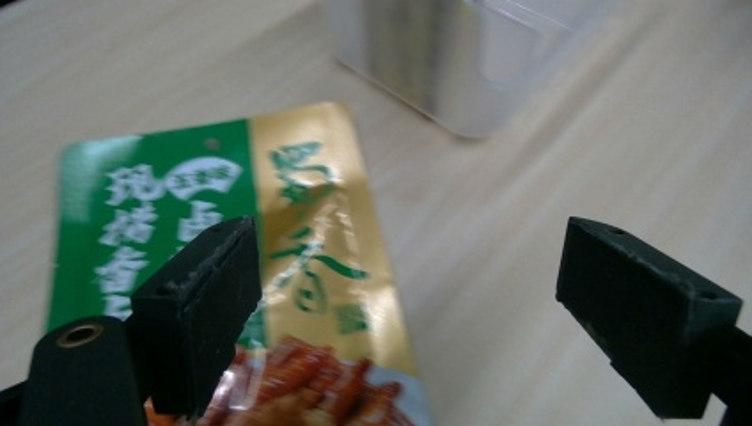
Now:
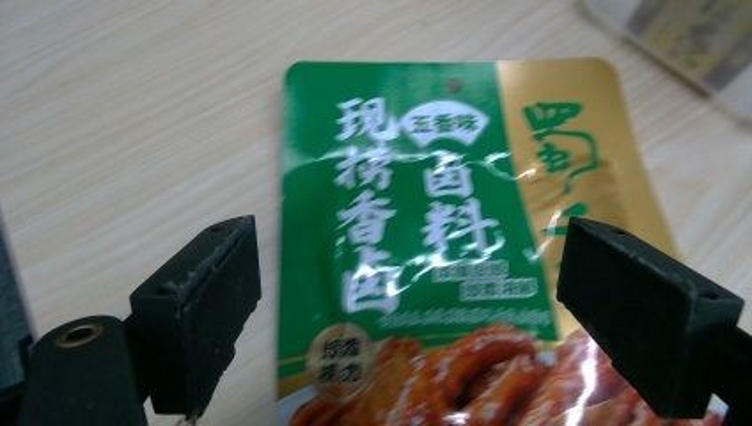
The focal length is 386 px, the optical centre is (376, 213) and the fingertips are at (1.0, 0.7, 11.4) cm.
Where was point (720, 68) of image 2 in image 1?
[427, 96]
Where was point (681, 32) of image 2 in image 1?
[395, 72]
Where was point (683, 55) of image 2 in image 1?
[405, 90]
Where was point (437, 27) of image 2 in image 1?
[217, 92]
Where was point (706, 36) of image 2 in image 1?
[408, 74]
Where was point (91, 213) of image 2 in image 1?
out of view
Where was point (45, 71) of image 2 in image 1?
out of view
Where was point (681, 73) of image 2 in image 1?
[409, 104]
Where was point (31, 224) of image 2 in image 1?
out of view
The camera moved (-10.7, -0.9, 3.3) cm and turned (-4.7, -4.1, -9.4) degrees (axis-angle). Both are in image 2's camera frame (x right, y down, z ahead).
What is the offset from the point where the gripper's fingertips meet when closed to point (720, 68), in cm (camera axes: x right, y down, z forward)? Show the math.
Match in image 1: (427, 96)
Lens distortion: small
Without the rotation = (427, 96) rotated by (4.7, 4.1, 9.4) degrees = (479, 71)
Disparity in x = 479 - 720 = -241 px
Pixels from centre = 479 - 376 = 103 px
Depth = (focal length × move right - pixels from centre × move ahead) / disparity = (386 × (-10.7) - 103 × 3.3) / (-241) = (-4130.2 - 339.9) / (-241) = -4470.1 / (-241) = 18.5 cm
Right of the camera ≈ 16.7 cm
Down from the camera ≈ -7.0 cm
From the fingertips = (right, down, depth) - fingertips = (16.7, -7.0, 18.5) - (1.0, 0.7, 11.4) = (15.7, -7.7, 7.1) cm
Between the fingers? no
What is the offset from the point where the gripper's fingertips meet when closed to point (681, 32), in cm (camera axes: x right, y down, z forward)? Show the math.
Match in image 1: (395, 72)
Lens distortion: small
Without the rotation = (395, 72) rotated by (4.7, 4.1, 9.4) degrees = (450, 41)
Disparity in x = 450 - 681 = -231 px
Pixels from centre = 450 - 376 = 74 px
Depth = (focal length × move right - pixels from centre × move ahead) / disparity = (386 × (-10.7) - 74 × 3.3) / (-231) = (-4130.2 - 244.2) / (-231) = -4374.4 / (-231) = 18.9 cm
Right of the camera ≈ 15.1 cm
Down from the camera ≈ -8.9 cm
From the fingertips = (right, down, depth) - fingertips = (15.1, -8.9, 18.9) - (1.0, 0.7, 11.4) = (14.1, -9.6, 7.5) cm
Between the fingers? no
